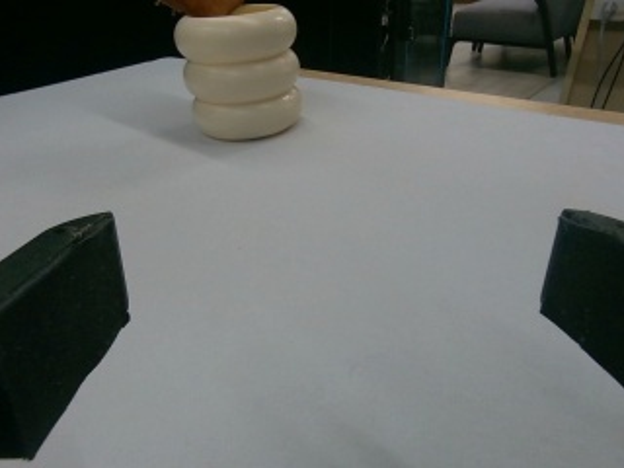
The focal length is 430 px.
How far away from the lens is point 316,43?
4.299ft

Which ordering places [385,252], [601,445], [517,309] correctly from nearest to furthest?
[601,445]
[517,309]
[385,252]

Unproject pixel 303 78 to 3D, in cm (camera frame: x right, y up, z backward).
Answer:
(-1.1, 19.9, -54.3)

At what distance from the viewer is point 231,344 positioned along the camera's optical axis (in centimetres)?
17.9

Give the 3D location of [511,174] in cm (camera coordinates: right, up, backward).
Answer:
(13.6, 4.0, -29.0)

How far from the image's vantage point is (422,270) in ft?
0.695

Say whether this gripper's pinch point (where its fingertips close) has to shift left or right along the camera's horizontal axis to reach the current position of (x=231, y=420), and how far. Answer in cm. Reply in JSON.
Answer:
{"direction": "left", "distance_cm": 3.5}

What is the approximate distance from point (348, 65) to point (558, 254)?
1.470 metres

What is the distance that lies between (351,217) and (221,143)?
170 mm

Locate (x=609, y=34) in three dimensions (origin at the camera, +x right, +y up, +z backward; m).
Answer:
(0.856, 0.576, -1.229)

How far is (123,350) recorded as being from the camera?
0.180 meters

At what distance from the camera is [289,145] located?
36.0cm

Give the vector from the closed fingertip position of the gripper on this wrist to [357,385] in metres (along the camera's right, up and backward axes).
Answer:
(0.011, -0.050, -0.046)

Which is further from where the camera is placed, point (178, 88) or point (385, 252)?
point (178, 88)

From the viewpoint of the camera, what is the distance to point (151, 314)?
19.7 cm

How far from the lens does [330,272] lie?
0.708 feet

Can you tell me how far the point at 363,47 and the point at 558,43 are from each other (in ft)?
8.854

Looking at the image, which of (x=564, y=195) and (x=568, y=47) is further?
(x=568, y=47)

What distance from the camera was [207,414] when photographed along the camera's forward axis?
0.152 meters

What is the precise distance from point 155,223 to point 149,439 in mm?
151

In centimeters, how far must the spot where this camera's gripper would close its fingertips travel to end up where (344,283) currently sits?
9.7

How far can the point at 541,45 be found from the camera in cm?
289.4

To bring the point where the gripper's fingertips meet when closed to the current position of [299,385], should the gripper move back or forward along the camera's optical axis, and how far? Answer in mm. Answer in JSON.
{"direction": "forward", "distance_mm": 47}

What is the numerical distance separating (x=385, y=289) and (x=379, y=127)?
0.218 meters

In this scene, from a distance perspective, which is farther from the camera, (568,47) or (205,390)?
(568,47)

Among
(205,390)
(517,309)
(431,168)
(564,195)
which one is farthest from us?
(431,168)

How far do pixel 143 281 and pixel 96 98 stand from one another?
1.341 ft
